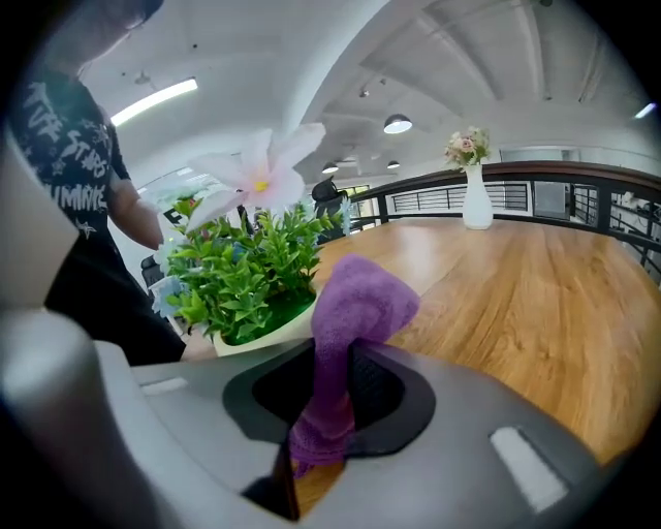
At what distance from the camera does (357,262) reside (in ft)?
0.375

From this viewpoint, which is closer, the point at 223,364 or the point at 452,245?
the point at 223,364

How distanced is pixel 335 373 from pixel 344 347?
0.021 metres

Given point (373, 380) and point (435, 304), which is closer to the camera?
point (373, 380)

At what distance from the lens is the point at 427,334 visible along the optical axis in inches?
5.77

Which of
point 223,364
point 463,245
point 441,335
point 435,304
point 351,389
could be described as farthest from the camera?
point 463,245

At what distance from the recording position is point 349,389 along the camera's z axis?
0.089 m

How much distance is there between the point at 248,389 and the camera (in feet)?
0.145

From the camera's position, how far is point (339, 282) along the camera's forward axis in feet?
0.358

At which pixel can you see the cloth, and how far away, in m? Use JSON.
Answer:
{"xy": [346, 332], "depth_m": 0.095}

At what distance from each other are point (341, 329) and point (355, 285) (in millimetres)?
30

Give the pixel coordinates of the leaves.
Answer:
[243, 274]

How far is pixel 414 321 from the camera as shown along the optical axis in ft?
0.553

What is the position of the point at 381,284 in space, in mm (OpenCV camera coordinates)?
(34, 16, 106)

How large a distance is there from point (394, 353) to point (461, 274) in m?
0.240

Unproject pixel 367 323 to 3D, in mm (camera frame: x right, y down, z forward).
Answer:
(23, 41, 98)

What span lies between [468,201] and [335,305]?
1.906 feet

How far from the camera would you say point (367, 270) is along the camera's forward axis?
0.111 meters

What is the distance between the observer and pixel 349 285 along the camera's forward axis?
4.16 inches
